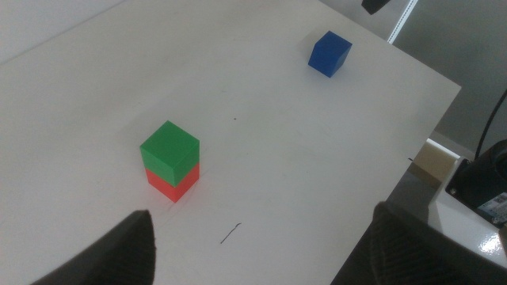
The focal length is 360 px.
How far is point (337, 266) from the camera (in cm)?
47.5
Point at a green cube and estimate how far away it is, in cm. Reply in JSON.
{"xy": [169, 149], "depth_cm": 42.1}
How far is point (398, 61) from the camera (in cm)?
69.6
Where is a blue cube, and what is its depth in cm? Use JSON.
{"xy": [331, 47], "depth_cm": 63.3}
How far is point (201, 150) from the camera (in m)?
0.56
